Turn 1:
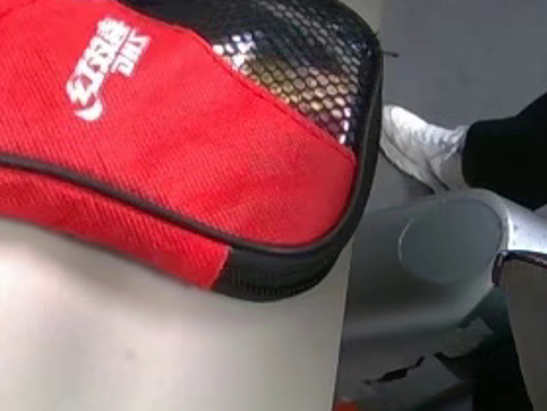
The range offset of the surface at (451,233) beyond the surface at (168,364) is 9.4 in.
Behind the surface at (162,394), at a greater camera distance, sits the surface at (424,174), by 43.7 in.
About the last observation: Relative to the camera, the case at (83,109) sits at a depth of 8.7 in.
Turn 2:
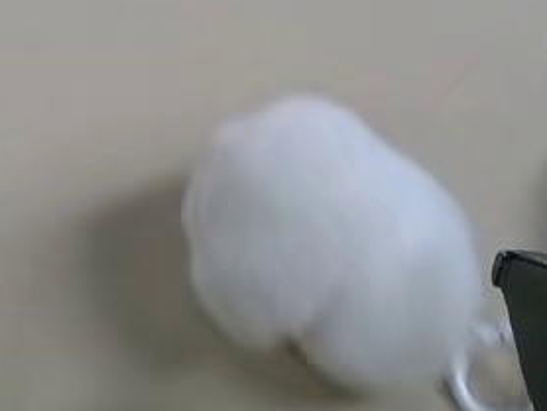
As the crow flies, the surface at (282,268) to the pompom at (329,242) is 0.4 in.
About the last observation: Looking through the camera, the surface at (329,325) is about 5.4 in away.
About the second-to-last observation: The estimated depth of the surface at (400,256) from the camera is 18.8 in.
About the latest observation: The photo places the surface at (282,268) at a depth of 5.4 in.
